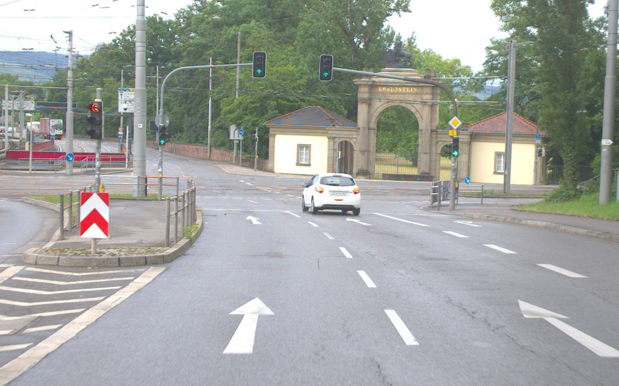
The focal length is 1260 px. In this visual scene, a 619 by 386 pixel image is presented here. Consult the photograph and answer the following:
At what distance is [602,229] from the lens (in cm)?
3300

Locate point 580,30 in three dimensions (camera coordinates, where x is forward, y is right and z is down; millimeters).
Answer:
(56039, 12029, -7167)

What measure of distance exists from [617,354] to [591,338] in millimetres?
966

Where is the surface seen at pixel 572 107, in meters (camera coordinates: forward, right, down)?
(55.91, 11.64, -3.74)

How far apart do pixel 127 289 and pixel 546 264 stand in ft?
28.3

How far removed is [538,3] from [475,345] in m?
48.1

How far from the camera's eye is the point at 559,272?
2052cm

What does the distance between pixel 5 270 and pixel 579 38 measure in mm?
38687

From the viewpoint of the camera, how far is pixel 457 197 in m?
59.1

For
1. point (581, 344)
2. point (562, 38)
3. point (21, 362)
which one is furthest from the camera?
point (562, 38)

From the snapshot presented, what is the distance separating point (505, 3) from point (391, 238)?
31.3m

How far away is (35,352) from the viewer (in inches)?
437

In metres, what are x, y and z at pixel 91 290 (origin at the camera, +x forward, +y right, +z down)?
(16.84, -2.90, 1.29)

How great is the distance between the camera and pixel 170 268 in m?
20.6

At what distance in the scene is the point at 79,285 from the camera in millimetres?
17649

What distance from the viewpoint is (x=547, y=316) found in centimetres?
1433

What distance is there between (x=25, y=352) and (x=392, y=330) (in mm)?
3719

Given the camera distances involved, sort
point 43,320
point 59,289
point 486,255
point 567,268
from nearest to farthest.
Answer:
point 43,320, point 59,289, point 567,268, point 486,255

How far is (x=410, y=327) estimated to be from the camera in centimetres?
1300

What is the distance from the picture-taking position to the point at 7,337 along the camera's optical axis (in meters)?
12.1

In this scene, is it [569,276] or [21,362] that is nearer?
[21,362]

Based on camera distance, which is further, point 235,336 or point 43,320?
point 43,320

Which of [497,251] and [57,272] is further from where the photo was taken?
[497,251]
